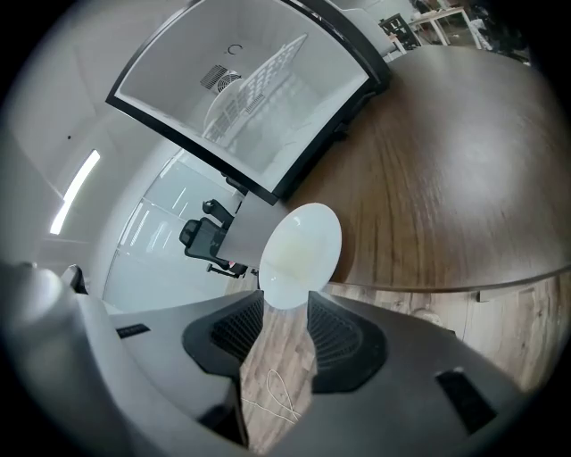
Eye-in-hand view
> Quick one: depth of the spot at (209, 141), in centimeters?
About 22.7 centimeters.
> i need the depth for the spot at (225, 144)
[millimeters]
Looks like 364 millimeters.
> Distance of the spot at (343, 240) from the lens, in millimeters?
It's about 143 millimeters away.
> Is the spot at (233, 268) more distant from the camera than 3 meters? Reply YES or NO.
NO
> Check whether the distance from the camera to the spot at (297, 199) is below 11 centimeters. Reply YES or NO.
NO
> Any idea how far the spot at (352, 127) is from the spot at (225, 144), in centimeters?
approx 36.2 centimeters
